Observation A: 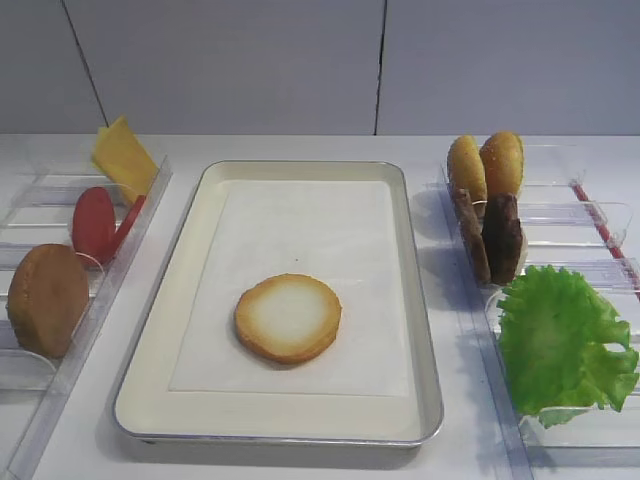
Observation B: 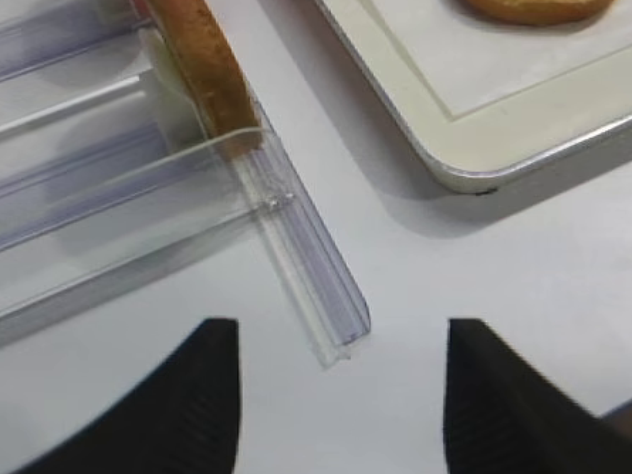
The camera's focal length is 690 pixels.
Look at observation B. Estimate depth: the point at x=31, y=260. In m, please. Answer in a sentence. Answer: The range from the camera to the point at x=31, y=260 is 0.326 m.
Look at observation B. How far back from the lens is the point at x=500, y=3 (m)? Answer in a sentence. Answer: The depth of the point at x=500, y=3 is 0.359 m.
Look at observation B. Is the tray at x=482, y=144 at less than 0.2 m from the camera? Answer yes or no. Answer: no
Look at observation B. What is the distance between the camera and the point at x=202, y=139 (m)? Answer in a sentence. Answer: The point at x=202, y=139 is at a depth of 0.327 m.
